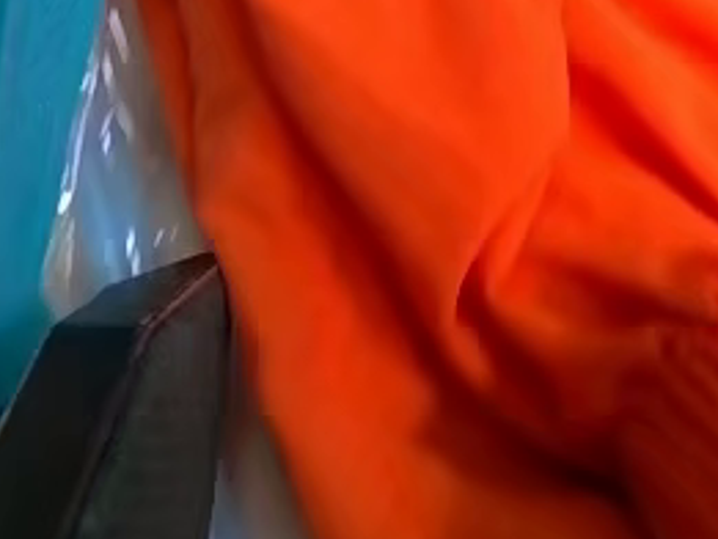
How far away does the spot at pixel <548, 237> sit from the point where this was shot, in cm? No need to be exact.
10 cm, roughly.
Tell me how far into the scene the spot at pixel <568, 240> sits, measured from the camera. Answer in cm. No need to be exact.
Its depth is about 10 cm.
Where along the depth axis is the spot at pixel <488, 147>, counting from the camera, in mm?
About 99 mm from the camera.
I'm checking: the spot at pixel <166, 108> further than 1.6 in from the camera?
Yes.
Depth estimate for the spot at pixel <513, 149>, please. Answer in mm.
It's roughly 100 mm from the lens.
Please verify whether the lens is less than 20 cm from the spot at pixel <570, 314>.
Yes.
